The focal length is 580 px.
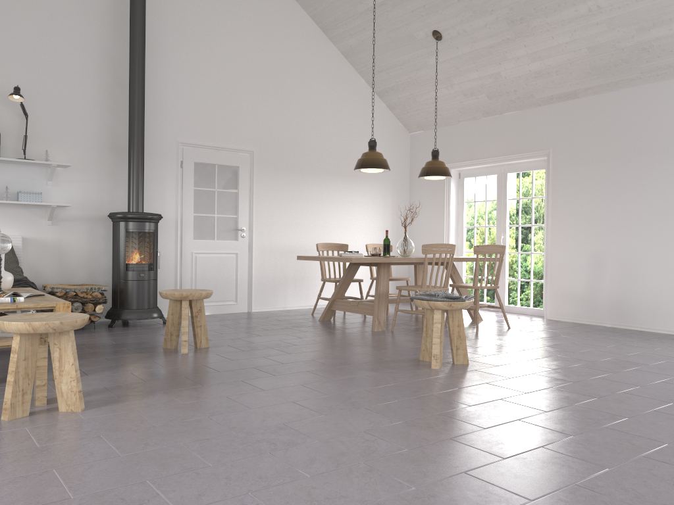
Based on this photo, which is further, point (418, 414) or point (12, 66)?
point (12, 66)

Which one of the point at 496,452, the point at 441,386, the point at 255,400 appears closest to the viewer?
the point at 496,452

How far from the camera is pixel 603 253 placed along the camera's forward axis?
6607 millimetres

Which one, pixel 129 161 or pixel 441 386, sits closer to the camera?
pixel 441 386

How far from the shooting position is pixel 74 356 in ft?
9.77

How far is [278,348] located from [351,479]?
275 cm

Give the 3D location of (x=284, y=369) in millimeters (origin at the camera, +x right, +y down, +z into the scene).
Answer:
(-361, 811, 4028)

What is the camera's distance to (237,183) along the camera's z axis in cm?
738

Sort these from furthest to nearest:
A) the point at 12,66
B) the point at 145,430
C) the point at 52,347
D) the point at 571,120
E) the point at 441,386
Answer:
the point at 571,120, the point at 12,66, the point at 441,386, the point at 52,347, the point at 145,430

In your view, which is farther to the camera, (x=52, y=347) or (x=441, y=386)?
(x=441, y=386)

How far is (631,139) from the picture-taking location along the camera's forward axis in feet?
20.9

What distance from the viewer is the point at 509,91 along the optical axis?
7304mm

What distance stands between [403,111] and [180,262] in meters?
4.03

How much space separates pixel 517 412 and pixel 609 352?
229 centimetres

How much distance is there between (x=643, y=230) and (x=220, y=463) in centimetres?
555

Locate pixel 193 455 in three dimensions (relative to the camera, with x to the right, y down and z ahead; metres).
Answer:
(-0.58, 0.82, 2.37)

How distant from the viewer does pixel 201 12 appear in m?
7.02

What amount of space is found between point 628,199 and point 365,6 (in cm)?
388

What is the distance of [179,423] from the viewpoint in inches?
110

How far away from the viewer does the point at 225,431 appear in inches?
105

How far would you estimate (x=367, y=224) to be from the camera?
863 cm

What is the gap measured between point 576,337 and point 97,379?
14.2 feet

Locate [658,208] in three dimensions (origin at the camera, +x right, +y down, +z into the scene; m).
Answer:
(3.37, -0.46, 6.13)
